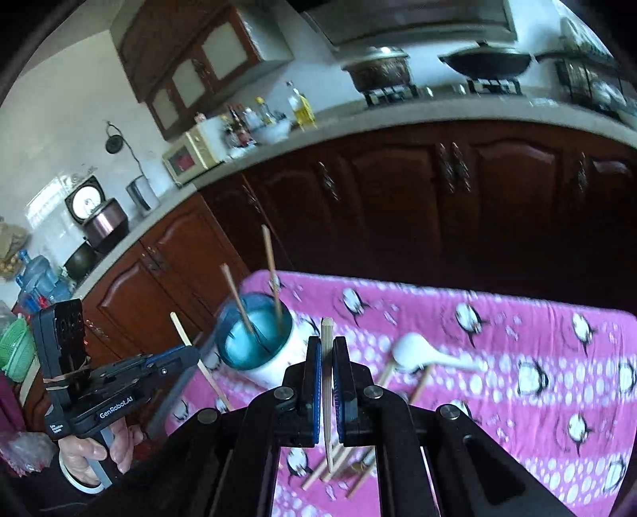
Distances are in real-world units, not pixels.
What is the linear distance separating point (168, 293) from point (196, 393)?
842 millimetres

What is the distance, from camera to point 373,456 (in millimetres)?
253

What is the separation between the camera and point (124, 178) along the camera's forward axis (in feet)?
3.729

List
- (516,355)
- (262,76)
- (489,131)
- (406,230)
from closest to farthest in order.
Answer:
(516,355), (489,131), (406,230), (262,76)

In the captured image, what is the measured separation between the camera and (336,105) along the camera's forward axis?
3.413 ft

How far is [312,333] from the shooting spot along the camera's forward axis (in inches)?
17.48

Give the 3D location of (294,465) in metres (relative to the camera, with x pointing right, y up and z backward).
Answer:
(-0.037, -0.258, -0.275)

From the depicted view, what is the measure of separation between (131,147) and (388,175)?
169.7cm

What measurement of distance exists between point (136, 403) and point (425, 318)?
36.4 cm

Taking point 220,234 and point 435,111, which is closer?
point 435,111

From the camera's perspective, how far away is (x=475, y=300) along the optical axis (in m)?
0.304

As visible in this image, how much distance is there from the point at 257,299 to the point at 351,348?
0.561 feet

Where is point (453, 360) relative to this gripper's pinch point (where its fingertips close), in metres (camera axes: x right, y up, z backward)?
(0.188, -0.074, -0.172)

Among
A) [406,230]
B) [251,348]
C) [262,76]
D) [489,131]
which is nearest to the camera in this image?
[251,348]

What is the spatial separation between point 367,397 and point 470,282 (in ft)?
3.025

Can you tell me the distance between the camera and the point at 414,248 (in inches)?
33.09

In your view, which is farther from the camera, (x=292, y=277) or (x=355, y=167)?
(x=355, y=167)

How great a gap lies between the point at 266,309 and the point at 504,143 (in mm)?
699

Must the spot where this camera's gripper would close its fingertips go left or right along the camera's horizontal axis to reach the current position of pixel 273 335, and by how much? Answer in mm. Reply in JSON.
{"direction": "left", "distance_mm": 75}

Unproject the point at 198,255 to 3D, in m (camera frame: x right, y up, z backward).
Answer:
(-0.658, 0.151, -1.203)

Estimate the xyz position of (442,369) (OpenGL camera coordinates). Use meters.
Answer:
(0.172, -0.123, -0.304)

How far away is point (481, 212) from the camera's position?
60.9 centimetres

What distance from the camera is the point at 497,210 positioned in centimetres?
57.3

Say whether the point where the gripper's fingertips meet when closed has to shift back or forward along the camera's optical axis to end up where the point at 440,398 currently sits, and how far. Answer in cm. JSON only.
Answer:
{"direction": "forward", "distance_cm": 14.8}

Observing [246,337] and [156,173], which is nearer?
[246,337]

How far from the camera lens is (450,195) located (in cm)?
63.0

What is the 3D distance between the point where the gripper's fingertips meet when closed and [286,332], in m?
0.224
